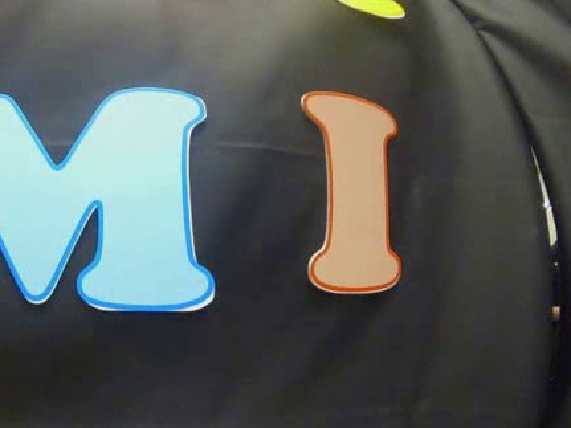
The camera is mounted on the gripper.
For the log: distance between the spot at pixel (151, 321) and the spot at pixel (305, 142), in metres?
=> Approximately 0.320 m
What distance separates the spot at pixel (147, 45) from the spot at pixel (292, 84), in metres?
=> Approximately 0.196 m
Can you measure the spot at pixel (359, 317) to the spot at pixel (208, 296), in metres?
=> Approximately 0.221 m
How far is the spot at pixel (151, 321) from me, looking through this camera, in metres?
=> Approximately 0.424 m
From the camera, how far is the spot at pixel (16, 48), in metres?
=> Approximately 0.452 m
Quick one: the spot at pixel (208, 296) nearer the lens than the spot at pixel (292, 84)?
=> Yes
